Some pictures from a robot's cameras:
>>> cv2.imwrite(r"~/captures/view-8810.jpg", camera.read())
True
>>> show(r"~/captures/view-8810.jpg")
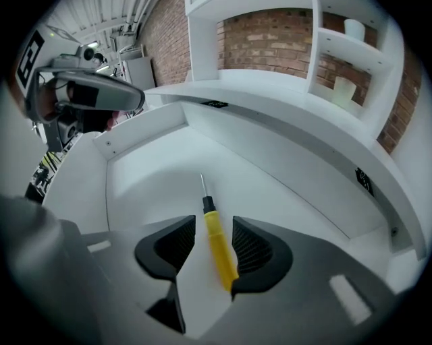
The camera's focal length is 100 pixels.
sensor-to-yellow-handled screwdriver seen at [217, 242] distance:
10.6 cm
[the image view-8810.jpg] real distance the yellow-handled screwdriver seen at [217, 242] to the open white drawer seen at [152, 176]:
17.0 cm
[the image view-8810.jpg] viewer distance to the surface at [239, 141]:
19.6 cm
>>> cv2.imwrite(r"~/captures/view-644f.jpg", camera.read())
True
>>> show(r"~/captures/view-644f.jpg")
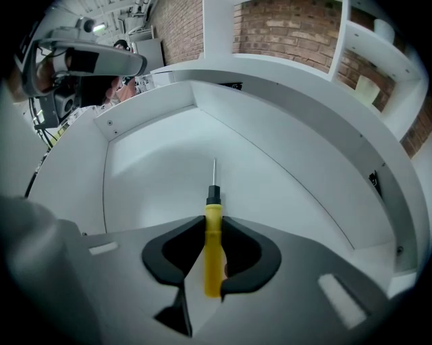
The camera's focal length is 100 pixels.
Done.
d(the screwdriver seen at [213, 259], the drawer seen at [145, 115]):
35.7 cm
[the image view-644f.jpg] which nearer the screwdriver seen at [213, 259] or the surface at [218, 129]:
The screwdriver seen at [213, 259]
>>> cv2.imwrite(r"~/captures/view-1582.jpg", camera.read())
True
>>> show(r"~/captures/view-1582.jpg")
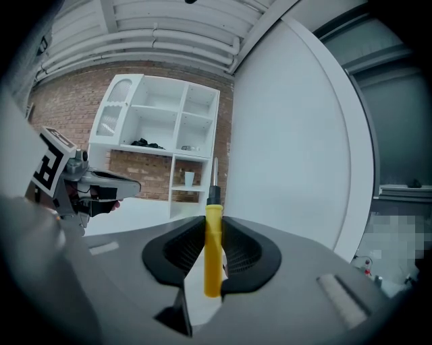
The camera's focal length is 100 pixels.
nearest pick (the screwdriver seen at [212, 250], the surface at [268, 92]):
The screwdriver seen at [212, 250]
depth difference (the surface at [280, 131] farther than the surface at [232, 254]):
49.5 cm
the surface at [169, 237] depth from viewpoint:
6.5 cm
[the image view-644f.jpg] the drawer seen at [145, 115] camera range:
24.1 cm
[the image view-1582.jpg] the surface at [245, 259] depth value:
6.5 cm
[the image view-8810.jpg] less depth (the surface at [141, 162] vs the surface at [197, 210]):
The surface at [197, 210]
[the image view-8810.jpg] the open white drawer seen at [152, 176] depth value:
18.7 cm
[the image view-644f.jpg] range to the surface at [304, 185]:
12.8 cm
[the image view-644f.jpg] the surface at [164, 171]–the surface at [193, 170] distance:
4.9 cm
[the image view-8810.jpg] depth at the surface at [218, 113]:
19.5 cm
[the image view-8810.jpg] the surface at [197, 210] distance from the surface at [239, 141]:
14.9 cm
